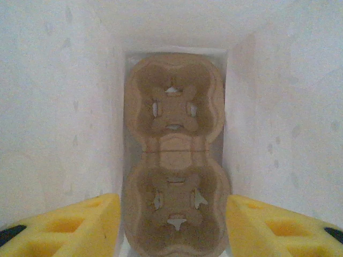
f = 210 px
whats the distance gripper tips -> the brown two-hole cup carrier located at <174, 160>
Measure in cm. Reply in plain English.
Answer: From the end effector fingertips to the brown two-hole cup carrier located at <174, 160> it is 12.6 cm.
